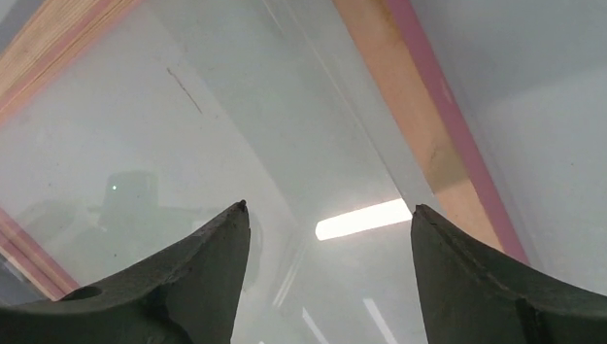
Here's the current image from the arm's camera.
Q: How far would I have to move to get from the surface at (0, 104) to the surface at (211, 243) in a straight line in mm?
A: 245
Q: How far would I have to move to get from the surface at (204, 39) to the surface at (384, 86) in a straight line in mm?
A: 87
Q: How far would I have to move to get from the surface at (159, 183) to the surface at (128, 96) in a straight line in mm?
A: 59
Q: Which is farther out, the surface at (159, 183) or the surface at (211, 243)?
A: surface at (159, 183)
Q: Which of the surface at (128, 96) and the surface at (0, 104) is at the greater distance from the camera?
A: surface at (0, 104)
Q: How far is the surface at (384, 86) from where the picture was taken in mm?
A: 144
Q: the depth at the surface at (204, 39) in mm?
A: 185
